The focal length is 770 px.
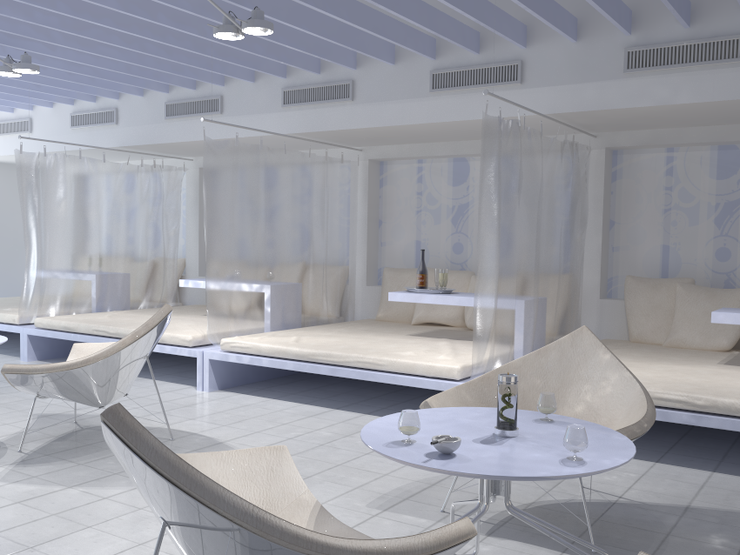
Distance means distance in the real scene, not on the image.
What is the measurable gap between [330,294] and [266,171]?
136cm

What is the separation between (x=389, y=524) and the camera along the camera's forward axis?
9.98ft

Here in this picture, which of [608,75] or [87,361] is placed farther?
[608,75]

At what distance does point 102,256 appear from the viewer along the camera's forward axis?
747 centimetres

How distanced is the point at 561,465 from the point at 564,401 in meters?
1.37

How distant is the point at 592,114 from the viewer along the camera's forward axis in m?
5.20

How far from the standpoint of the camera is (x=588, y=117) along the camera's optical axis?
534cm

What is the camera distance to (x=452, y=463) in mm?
2054

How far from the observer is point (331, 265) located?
274 inches

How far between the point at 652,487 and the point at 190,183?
624 cm

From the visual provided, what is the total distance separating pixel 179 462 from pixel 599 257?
4977mm

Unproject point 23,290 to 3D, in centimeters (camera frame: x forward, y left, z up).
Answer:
(690, 309, -12)

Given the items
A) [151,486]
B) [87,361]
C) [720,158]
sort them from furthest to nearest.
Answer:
[720,158], [87,361], [151,486]

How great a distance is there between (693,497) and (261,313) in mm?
3631

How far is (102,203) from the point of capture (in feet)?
24.4

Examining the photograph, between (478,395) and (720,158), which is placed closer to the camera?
(478,395)

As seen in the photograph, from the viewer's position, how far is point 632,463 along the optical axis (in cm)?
397

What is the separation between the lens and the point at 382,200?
7369 millimetres

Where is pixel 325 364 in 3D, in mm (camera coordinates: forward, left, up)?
(5131, 298, -577)

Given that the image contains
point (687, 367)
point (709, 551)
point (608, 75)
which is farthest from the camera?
point (608, 75)

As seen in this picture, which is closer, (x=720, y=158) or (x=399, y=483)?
(x=399, y=483)

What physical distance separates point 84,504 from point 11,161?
7272 millimetres

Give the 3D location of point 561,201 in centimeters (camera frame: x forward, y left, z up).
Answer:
(542, -134, 53)
